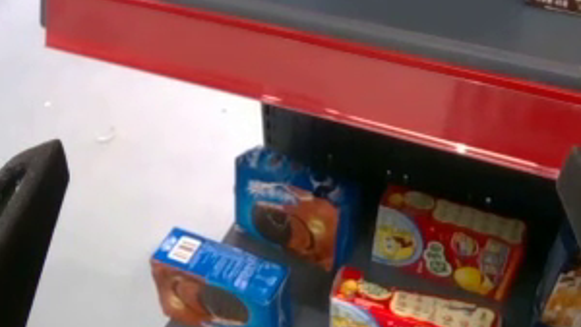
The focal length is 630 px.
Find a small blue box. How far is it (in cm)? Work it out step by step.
Location: (219, 287)
Edges: (152, 262), (287, 316)
Size in the image = sqrt((287 - 152)^2 + (316 - 262)^2) = 145 px
True size ≈ 13.8 cm
Distance = focal length * true size / size in the image = 630 * 13.8 / 145 = 60.0 cm
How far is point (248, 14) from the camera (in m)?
0.326
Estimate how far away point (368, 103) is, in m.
0.313
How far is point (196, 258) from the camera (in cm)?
60.5
